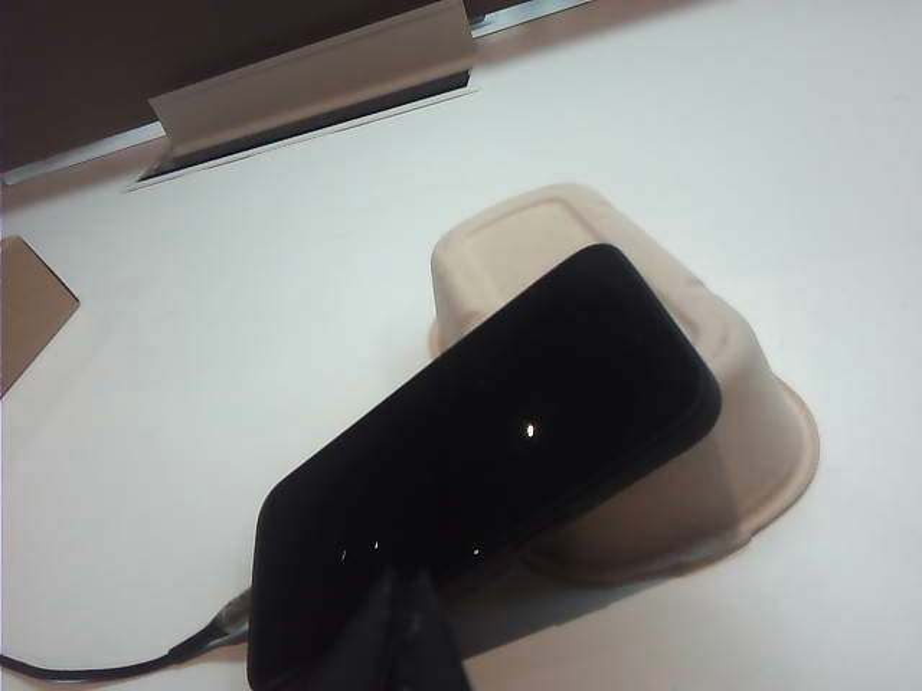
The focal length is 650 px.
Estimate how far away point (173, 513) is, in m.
0.296
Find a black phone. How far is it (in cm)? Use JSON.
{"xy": [578, 389], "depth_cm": 18.1}
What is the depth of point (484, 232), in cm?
29.3
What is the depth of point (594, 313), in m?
0.194
